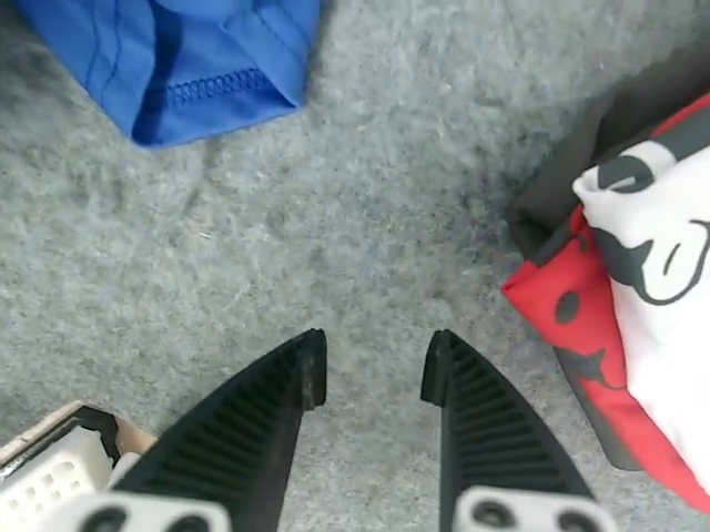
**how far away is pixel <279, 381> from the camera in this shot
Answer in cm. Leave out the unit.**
11.2

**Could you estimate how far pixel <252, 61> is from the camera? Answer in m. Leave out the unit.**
0.161

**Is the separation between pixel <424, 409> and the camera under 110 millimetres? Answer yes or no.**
no

